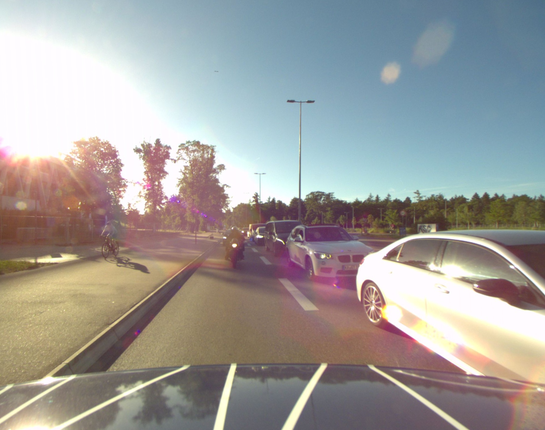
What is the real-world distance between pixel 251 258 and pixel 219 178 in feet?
182

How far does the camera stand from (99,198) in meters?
47.1

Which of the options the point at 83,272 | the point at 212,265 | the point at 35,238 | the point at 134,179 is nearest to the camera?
the point at 83,272

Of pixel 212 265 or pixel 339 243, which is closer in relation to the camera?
pixel 339 243

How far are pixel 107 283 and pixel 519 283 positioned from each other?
25.0ft

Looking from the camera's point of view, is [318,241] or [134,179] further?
[134,179]

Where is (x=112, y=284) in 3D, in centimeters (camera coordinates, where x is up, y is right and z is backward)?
(-185, -425, -646)

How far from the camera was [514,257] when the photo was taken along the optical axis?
2.68 m

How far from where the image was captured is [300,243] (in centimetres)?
846

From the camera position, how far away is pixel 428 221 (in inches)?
1568

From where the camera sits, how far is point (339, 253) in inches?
282

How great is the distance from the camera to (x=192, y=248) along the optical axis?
18769 millimetres

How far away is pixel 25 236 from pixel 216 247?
1509 centimetres

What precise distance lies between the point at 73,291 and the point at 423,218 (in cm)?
4440

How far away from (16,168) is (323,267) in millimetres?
85215

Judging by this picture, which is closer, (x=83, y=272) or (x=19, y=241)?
(x=83, y=272)

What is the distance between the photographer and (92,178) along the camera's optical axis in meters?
43.5

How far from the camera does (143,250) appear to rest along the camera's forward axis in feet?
51.7

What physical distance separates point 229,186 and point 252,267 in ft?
168

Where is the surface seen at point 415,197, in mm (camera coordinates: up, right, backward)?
(2473, 20356, -42822)

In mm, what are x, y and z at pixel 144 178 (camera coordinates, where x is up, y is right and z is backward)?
(7174, -25227, -49403)

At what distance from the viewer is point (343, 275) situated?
6798mm

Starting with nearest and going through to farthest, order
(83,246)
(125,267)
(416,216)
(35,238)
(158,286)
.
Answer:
(158,286), (125,267), (83,246), (35,238), (416,216)
